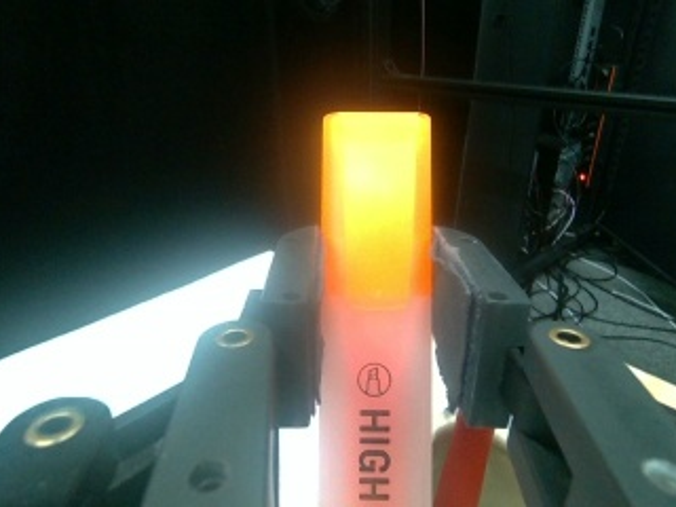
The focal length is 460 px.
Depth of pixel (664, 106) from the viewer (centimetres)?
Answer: I'd estimate 76.9 cm.
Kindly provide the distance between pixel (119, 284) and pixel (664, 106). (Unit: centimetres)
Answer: Around 106.7 cm, point to point.
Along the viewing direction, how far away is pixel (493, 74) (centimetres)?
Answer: Depth: 121.8 cm.
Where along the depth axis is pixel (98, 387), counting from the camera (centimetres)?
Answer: About 31.4 cm.
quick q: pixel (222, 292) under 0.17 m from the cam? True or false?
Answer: False
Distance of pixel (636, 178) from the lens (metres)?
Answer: Roughly 1.540 m.
